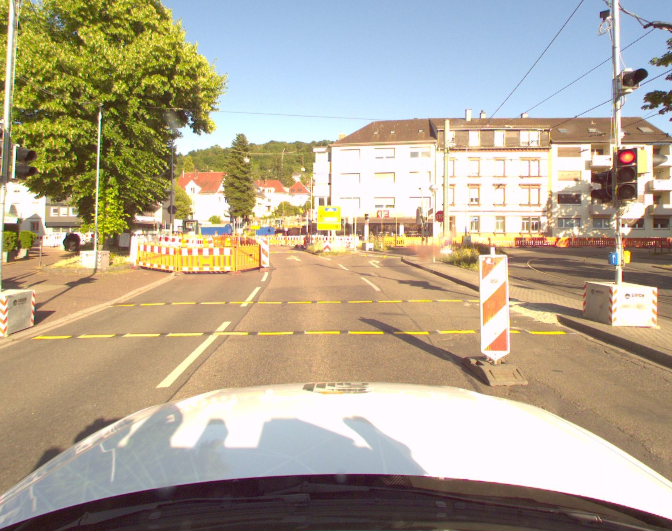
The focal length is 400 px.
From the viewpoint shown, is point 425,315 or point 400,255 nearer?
point 425,315

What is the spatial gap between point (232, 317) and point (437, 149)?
44.1 meters

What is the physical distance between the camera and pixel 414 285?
1169 centimetres

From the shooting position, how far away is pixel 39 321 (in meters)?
7.22

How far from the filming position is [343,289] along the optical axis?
10925 millimetres

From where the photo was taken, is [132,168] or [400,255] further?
[400,255]

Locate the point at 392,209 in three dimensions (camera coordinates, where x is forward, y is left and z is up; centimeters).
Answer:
(4813, -678, 668)

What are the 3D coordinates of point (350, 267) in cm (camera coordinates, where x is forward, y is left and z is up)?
(1828, -63, -5)

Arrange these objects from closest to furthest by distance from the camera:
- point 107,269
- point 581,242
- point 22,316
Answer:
point 22,316
point 107,269
point 581,242

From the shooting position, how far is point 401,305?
8525 millimetres

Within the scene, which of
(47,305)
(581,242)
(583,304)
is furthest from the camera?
(581,242)

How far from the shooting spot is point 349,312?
25.5ft

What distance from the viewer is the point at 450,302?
28.8 ft

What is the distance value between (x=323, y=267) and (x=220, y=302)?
9279 millimetres

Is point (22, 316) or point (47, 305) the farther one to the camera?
point (47, 305)

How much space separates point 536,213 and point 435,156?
13262mm

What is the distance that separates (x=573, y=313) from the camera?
724 centimetres

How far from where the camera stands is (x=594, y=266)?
1973 centimetres

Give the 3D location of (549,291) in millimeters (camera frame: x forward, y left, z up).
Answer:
(11027, -5744, -667)

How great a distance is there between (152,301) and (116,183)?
9.32 m

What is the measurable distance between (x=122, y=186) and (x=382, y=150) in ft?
120

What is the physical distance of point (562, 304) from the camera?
27.3 ft

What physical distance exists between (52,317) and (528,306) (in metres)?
9.15
